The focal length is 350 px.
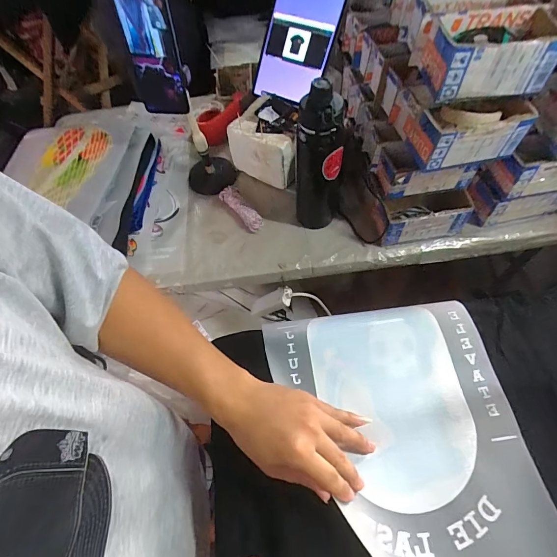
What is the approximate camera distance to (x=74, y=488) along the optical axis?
0.227m

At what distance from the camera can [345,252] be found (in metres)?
0.669

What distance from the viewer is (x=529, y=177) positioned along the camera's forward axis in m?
0.568

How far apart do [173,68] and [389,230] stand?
439 millimetres

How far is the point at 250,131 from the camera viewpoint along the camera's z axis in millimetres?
705

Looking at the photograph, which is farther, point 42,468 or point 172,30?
point 172,30

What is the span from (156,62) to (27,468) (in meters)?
0.543

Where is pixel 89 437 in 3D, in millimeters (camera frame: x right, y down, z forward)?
(-132, 111, 241)

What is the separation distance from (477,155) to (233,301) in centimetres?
66.5

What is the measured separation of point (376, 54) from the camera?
59.3cm

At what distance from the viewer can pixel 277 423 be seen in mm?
322

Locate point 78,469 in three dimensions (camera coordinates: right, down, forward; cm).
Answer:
(-13.4, 12.9, 23.2)

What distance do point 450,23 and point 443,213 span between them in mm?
280

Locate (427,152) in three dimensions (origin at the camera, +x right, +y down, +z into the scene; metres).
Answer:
(0.227, -0.192, 0.526)

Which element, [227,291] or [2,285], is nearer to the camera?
[2,285]

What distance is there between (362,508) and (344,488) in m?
0.038

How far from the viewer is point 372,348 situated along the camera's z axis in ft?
1.420

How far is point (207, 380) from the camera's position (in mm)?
342

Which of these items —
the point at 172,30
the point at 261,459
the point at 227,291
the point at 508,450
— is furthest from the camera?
the point at 227,291

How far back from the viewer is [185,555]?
0.353m

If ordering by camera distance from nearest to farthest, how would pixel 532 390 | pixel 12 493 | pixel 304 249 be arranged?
pixel 12 493
pixel 532 390
pixel 304 249

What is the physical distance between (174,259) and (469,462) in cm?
58.0
